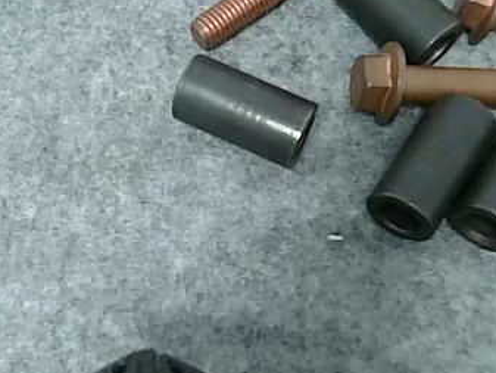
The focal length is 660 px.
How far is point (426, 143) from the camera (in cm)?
16.0
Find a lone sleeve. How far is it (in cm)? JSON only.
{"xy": [245, 111], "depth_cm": 16.4}
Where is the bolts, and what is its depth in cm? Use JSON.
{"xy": [492, 86], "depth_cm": 17.0}
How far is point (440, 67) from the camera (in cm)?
17.4
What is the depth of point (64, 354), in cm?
16.1
